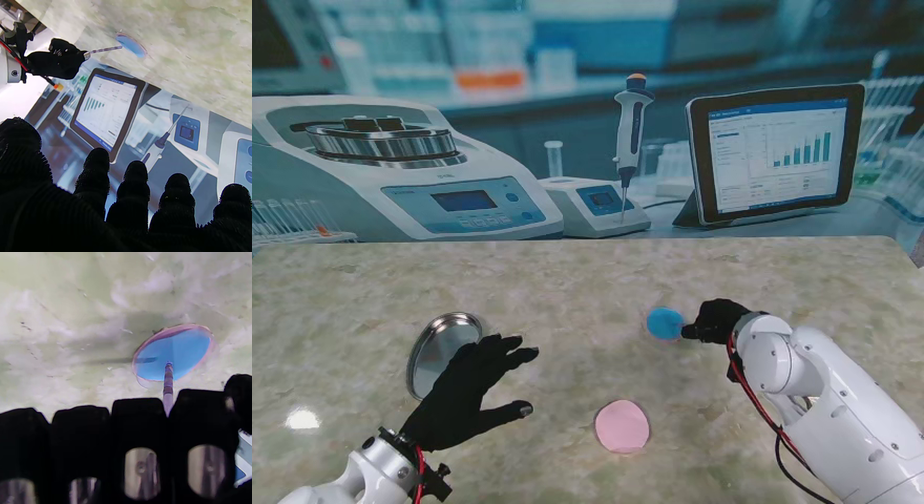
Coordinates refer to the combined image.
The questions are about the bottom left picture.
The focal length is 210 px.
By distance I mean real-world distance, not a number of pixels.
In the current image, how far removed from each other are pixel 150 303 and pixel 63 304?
2.39 inches

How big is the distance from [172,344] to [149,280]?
73mm

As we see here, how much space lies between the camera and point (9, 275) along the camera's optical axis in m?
0.113

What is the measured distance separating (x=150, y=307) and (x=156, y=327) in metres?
0.023

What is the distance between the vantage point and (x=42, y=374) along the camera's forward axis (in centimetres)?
18.9

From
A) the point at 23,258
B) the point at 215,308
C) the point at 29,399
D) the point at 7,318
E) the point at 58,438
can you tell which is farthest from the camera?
the point at 29,399

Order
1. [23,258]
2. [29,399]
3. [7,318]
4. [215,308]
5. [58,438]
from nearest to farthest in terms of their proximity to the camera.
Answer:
1. [58,438]
2. [23,258]
3. [7,318]
4. [215,308]
5. [29,399]

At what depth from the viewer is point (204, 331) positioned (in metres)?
0.188

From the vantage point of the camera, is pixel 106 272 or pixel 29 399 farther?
pixel 29 399

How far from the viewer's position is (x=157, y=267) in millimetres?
129

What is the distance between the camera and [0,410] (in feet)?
0.722

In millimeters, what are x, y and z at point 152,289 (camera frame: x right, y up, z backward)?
(18, 61, -141)

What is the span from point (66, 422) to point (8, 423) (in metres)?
0.017

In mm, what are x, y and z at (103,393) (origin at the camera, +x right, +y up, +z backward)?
(-26, -18, -242)

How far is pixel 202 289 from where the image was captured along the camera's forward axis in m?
0.150

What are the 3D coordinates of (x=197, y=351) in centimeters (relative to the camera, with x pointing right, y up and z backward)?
(7.5, 2.7, -21.1)

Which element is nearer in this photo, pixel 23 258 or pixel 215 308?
pixel 23 258

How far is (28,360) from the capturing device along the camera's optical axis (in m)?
0.169

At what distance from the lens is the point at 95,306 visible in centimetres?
14.2

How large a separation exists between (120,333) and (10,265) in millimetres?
84

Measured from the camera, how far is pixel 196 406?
6.3cm

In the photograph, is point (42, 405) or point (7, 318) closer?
point (7, 318)

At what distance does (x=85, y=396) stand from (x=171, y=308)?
0.136 m
